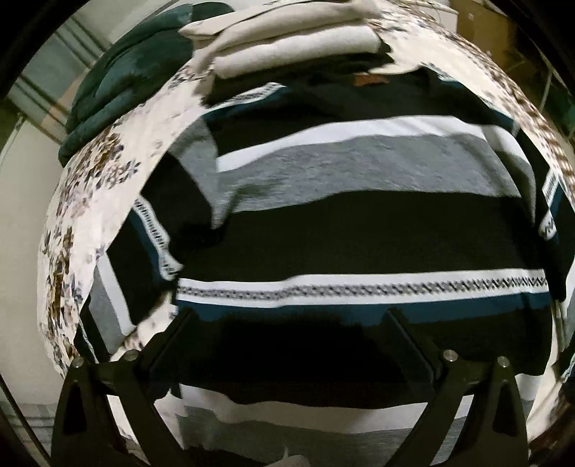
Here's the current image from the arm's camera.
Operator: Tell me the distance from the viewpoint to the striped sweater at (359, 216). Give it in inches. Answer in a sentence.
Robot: It's about 6.8 in away.
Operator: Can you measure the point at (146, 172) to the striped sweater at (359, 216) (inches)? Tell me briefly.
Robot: approx 13.3 in
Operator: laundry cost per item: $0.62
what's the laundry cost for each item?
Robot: $0.62 per item
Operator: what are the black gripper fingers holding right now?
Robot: nothing that i can see
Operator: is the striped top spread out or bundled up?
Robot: it's spread out flat with its sleeves out to the sides.
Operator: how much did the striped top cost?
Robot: can't tell from the photo
